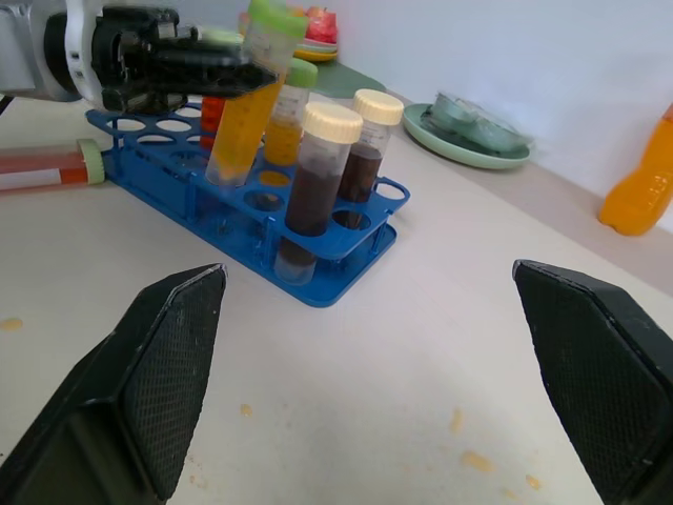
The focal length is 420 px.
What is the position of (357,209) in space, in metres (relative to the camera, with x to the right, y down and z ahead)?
(0.019, -0.029, 0.296)

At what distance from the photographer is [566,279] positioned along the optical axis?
0.269 feet

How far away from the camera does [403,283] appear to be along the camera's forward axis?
32.2cm

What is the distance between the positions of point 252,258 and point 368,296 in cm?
8.7

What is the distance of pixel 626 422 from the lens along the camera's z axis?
6.4 centimetres

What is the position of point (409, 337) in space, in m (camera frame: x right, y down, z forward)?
(0.053, 0.058, 0.277)

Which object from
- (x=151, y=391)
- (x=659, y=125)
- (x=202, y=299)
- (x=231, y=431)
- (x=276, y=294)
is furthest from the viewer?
(x=659, y=125)

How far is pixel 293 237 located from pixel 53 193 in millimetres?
198

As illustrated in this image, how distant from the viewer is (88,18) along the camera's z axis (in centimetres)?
22.4

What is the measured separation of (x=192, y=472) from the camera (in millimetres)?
177

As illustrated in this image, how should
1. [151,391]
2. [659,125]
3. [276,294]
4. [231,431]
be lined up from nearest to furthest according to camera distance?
1. [151,391]
2. [231,431]
3. [276,294]
4. [659,125]

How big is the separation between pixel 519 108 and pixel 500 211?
0.241 m

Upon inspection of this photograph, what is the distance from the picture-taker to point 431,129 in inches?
23.05

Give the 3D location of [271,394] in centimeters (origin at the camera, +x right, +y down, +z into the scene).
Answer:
(-3.1, 7.5, 21.7)

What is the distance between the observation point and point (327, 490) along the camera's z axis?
184mm

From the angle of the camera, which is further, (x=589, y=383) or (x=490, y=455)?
(x=490, y=455)

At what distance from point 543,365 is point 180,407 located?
0.074 metres

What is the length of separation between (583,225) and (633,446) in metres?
0.516

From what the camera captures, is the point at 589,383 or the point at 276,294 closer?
the point at 589,383

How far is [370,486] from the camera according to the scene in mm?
189

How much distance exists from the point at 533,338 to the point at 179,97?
0.271 m

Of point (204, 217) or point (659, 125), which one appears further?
point (659, 125)

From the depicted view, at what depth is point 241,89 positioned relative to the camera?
0.241 m
